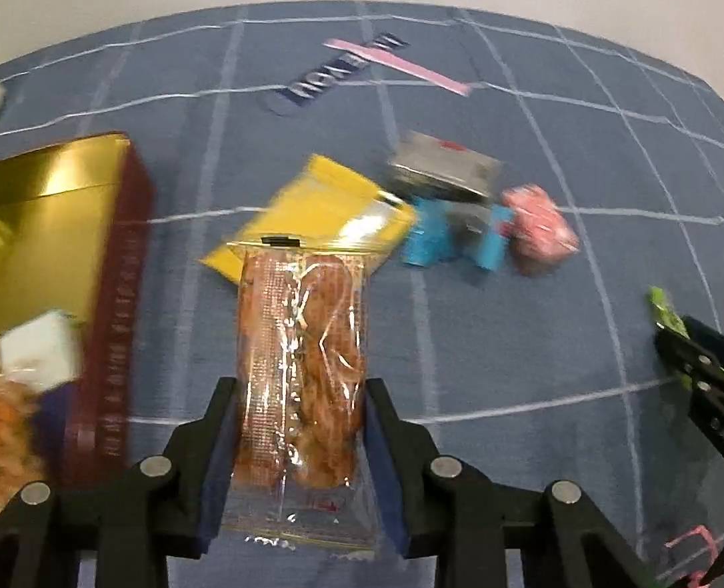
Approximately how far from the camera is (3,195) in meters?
0.211

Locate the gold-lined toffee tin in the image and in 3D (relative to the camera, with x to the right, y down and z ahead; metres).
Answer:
[117, 306], at (-0.119, 0.007, 0.175)

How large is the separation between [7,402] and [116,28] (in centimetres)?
43.4

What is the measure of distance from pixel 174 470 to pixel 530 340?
192mm

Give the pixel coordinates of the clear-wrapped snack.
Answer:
(301, 386)

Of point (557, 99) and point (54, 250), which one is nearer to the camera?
point (54, 250)

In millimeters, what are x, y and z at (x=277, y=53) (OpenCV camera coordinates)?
(-68, -211, 309)

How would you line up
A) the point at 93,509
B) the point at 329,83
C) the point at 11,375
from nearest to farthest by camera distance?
the point at 93,509
the point at 11,375
the point at 329,83

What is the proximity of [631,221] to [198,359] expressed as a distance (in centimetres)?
30.9

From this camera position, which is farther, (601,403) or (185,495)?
(601,403)

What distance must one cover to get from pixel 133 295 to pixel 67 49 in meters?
0.387

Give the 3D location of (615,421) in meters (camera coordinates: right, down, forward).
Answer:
(0.148, 0.073, 0.195)

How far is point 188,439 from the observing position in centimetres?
8.3

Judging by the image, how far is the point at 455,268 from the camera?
0.228m

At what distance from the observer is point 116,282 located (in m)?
0.174

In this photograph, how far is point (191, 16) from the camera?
0.343 meters

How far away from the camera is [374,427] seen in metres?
0.099

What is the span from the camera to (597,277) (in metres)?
0.235

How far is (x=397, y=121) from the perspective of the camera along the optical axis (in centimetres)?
27.7
